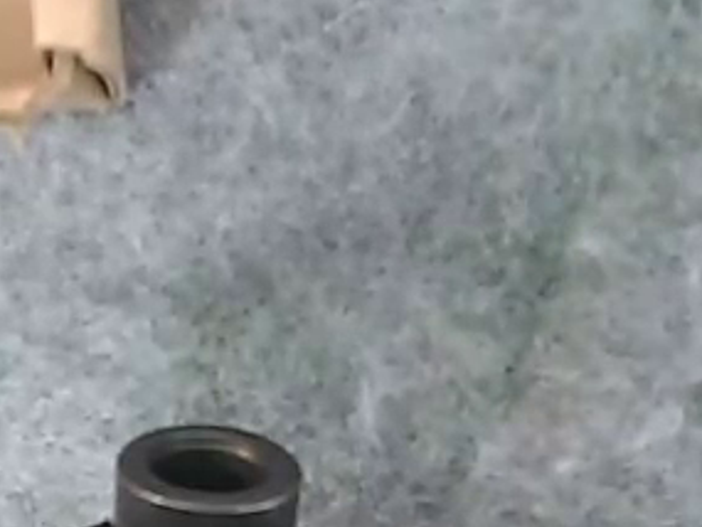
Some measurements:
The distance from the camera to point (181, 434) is 12.2 cm.
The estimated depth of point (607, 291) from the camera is 14.5 cm.
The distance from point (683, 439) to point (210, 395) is 6.1 cm.
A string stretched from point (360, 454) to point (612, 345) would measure 3.5 cm.
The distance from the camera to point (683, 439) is 14.7 cm.
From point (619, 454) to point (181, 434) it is 5.9 cm.
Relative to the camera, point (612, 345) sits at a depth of 14.5 cm.
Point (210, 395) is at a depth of 14.3 cm.
